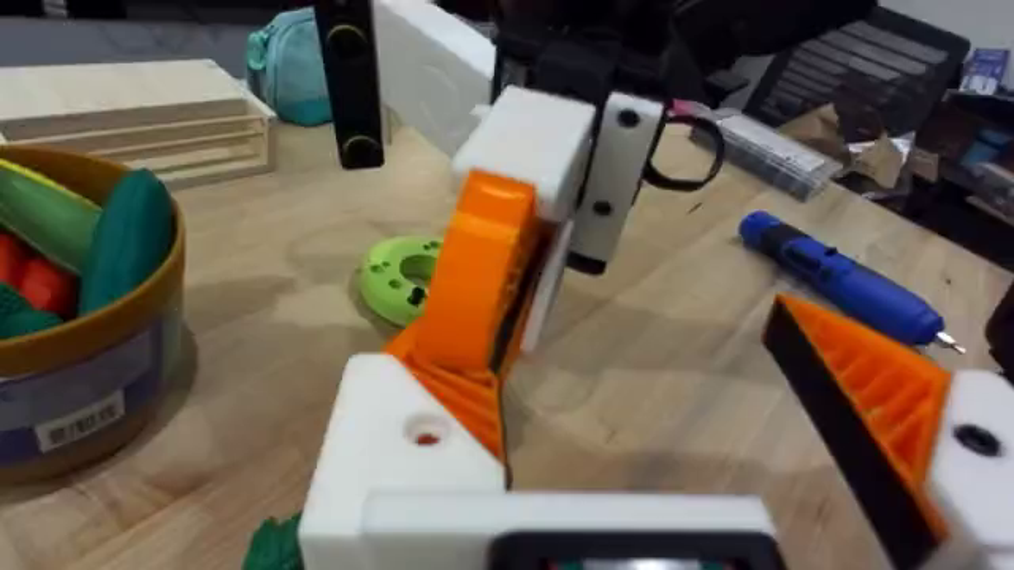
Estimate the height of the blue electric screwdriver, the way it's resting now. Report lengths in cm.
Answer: The blue electric screwdriver rises 4.3 cm from the table.
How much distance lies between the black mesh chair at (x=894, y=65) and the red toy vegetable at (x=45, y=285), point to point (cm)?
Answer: Going straight from the black mesh chair at (x=894, y=65) to the red toy vegetable at (x=45, y=285) covers 190.8 cm.
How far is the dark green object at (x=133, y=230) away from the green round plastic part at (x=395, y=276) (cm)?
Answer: The 3D distance between the dark green object at (x=133, y=230) and the green round plastic part at (x=395, y=276) comes to 17.3 cm.
